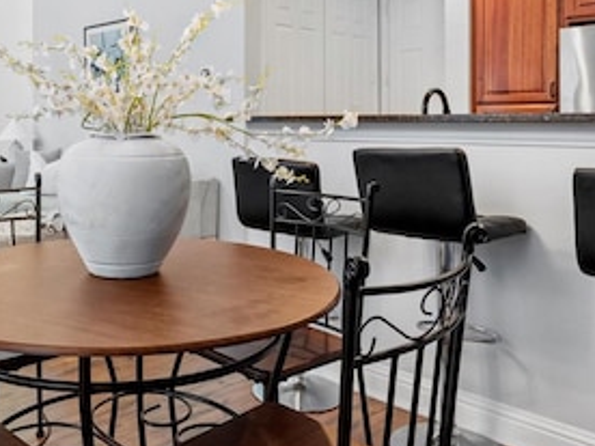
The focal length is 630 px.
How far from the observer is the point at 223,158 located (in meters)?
4.60

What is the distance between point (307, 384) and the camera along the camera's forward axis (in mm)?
2926

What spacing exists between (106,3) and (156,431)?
450cm

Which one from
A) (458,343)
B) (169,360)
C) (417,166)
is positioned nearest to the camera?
(458,343)

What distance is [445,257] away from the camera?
8.03ft

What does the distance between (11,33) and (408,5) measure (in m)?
5.40

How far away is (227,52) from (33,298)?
3.59 meters

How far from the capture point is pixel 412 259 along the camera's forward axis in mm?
2818

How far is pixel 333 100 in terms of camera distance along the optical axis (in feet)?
17.9

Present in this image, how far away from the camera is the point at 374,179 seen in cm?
235

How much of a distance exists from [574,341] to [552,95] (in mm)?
2532

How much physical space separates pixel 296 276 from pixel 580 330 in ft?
4.07

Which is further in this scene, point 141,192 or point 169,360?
point 169,360

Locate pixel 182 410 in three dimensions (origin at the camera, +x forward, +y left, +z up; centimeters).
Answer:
(267, 49, -76)

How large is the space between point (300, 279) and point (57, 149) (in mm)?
5349

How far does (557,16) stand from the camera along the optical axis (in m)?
4.46

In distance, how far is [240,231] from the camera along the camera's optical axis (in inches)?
169

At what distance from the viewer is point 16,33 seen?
797 centimetres

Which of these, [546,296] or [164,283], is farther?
[546,296]

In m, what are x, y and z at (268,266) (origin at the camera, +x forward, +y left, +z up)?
(1.76, 0.09, -0.11)

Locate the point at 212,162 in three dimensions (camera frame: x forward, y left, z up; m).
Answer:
(4.68, 0.66, 0.46)

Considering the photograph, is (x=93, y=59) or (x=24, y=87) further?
(x=24, y=87)

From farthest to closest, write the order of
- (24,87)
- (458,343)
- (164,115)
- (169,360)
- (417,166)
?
(24,87) → (169,360) → (417,166) → (164,115) → (458,343)
